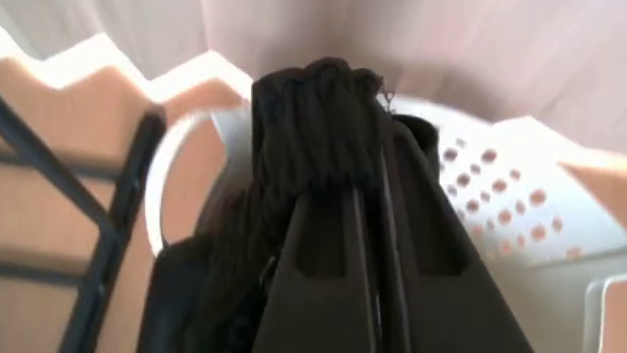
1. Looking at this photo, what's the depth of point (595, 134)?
It's about 80.9 cm away.
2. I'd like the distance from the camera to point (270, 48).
About 71.9 cm from the camera.
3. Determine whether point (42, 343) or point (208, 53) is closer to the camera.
Going with point (42, 343).
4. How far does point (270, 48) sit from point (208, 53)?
14.9 cm or so.
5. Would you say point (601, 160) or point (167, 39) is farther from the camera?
Farther: point (601, 160)
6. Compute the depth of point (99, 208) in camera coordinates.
That's 64.0 cm.
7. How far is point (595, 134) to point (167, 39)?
It comes to 74.7 cm.
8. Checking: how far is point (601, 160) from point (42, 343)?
~98.6 cm
